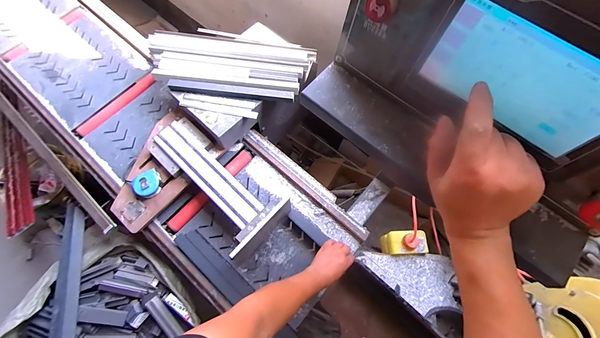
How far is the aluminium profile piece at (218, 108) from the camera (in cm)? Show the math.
Opposite edges: (179, 101), (257, 115)
True span ≈ 22.6 cm
Span in the image = √((257 - 179)² + (115 - 101)²) = 79 px
Focal length ≈ 280 px
Depth = focal length · true span / span in the image = 280 · 22.6 / 79 = 80.1 cm
